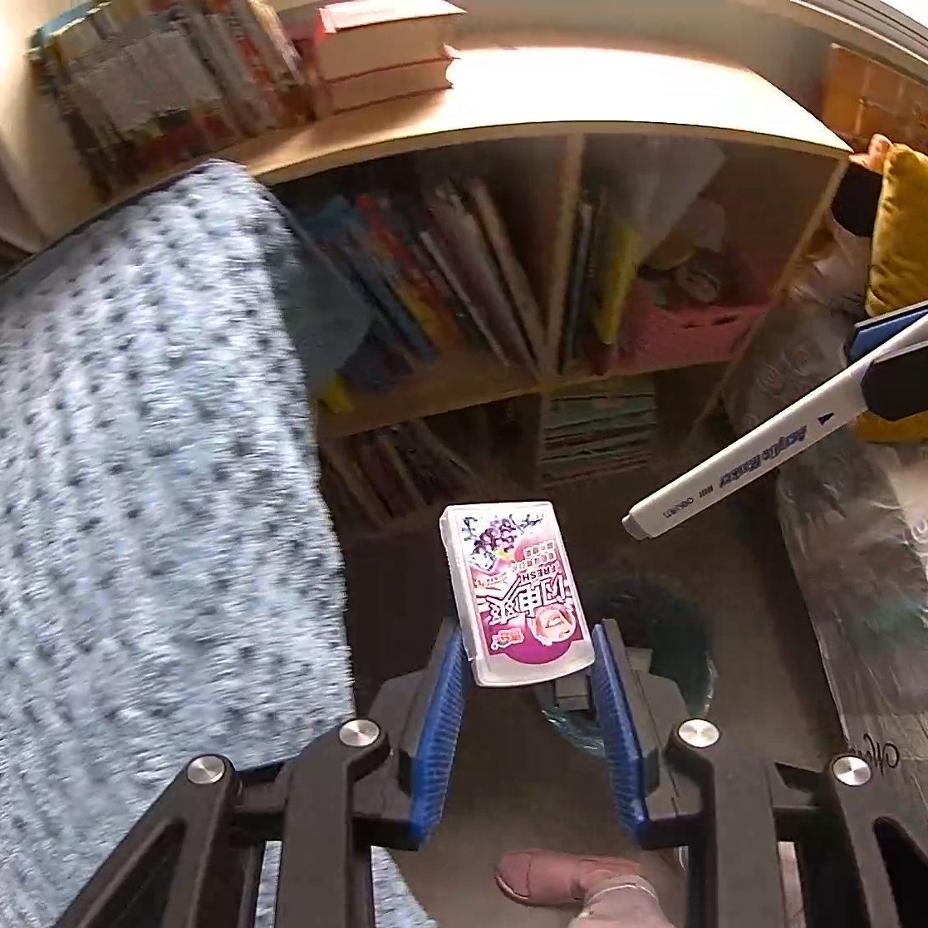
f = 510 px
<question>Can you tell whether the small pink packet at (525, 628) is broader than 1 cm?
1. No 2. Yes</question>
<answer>2</answer>
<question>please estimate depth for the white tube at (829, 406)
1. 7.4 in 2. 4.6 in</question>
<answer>2</answer>
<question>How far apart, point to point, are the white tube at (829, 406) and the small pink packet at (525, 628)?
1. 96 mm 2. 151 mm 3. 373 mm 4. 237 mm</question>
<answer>1</answer>
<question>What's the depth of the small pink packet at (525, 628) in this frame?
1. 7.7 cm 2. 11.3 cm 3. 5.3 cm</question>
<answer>2</answer>
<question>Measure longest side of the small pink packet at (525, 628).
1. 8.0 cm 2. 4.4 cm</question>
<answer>2</answer>
